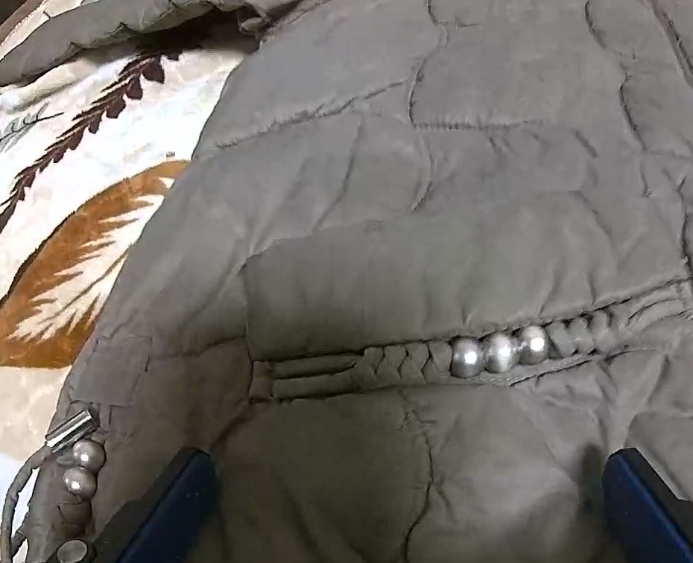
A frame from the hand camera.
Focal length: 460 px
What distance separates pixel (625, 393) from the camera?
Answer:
10.5 centimeters
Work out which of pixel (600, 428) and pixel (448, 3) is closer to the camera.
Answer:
pixel (600, 428)
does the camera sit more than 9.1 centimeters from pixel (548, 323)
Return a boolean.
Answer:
true
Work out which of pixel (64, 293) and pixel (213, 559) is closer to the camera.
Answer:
pixel (213, 559)
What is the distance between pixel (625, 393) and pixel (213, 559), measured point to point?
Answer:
11.9 centimeters
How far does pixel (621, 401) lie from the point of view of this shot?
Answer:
10.4 centimeters
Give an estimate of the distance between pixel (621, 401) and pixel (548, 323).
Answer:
3.0 centimeters
